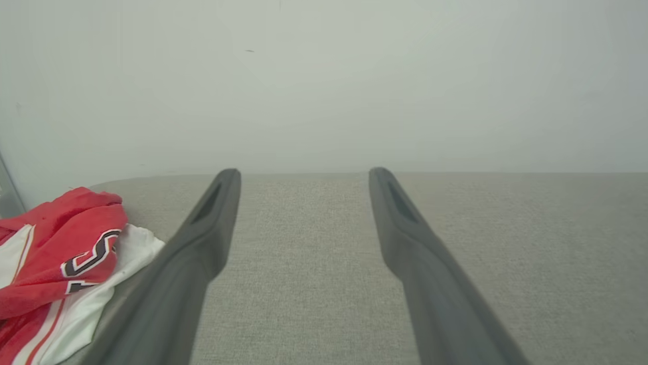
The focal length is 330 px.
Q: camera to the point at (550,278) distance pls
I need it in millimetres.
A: about 292 millimetres
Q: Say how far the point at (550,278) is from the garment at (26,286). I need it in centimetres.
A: about 42.9 centimetres
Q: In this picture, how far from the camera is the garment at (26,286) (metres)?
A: about 0.243 metres
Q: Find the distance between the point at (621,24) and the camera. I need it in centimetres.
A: about 55.3 centimetres
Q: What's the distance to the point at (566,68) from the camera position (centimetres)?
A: about 59.1 centimetres
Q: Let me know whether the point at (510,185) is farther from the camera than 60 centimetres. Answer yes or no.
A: no
